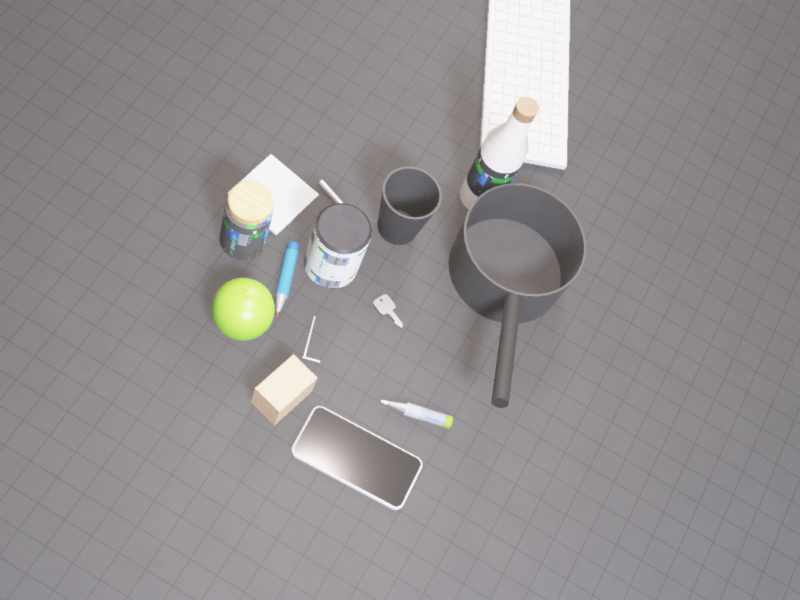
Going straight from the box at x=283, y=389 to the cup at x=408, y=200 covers 0.34 m.
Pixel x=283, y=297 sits 1.67 m from the camera.
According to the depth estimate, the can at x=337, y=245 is 1.61 m from the camera.
